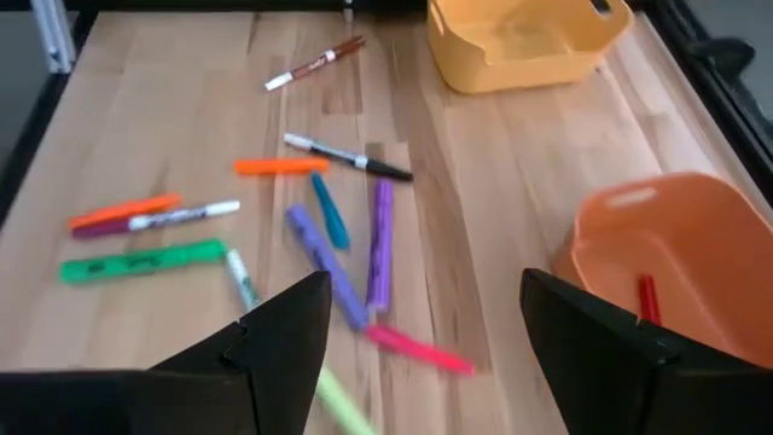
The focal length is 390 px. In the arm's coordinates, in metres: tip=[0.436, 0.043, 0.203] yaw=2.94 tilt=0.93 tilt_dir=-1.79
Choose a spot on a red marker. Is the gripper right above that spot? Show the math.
Red marker: at (382, 334)
Spot straight below the gripper: (402, 397)
Gap right in the picture ≈ -0.015 m
Gap up in the picture ≈ 0.043 m
Picture right, in the arm's axes = (cos(yaw), sin(yaw)) = (cos(2.94), sin(2.94)) = (-0.980, 0.200)
Picture up, in the arm's axes = (-sin(yaw), cos(yaw)) = (-0.200, -0.980)
Move = gap right * picture right + gap up * picture up = -0.015 * (-0.980, 0.200) + 0.043 * (-0.200, -0.980) = (0.006, -0.045) m
New position = tip + move = (0.436, 0.043) + (0.006, -0.045) = (0.442, -0.002) m
Length of the move = sqrt(0.006^2 + (-0.045)^2) = 0.045 m
Lined up (within 0.02 m)? 0.045 >= 0.02, so no
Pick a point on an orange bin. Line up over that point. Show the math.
Orange bin: at (672, 227)
Spot straight below the gripper: (402, 397)
Gap right in the picture ≈ 0.239 m
Gap up in the picture ≈ 0.137 m
Picture right, in the arm's axes = (cos(yaw), sin(yaw)) = (cos(2.94), sin(2.94)) = (-0.980, 0.200)
Picture up, in the arm's axes = (-sin(yaw), cos(yaw)) = (-0.200, -0.980)
Move = gap right * picture right + gap up * picture up = 0.239 * (-0.980, 0.200) + 0.137 * (-0.200, -0.980) = (-0.262, -0.086) m
New position = tip + move = (0.436, 0.043) + (-0.262, -0.086) = (0.174, -0.043) m
Length of the move = sqrt((-0.262)^2 + (-0.086)^2) = 0.276 m
Lined up to begin with (within 0.02 m)? 0.276 >= 0.02, so no
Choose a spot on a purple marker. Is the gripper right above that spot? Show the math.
Purple marker: at (312, 241)
Spot straight below the gripper: (402, 397)
Gap right in the picture ≈ -0.075 m
Gap up in the picture ≈ 0.116 m
Picture right, in the arm's axes = (cos(yaw), sin(yaw)) = (cos(2.94), sin(2.94)) = (-0.980, 0.200)
Picture up, in the arm's axes = (-sin(yaw), cos(yaw)) = (-0.200, -0.980)
Move = gap right * picture right + gap up * picture up = -0.075 * (-0.980, 0.200) + 0.116 * (-0.200, -0.980) = (0.050, -0.129) m
New position = tip + move = (0.436, 0.043) + (0.050, -0.129) = (0.486, -0.086) m
Length of the move = sqrt(0.050^2 + (-0.129)^2) = 0.138 m
Lined up (within 0.02 m)? 0.138 >= 0.02, so no
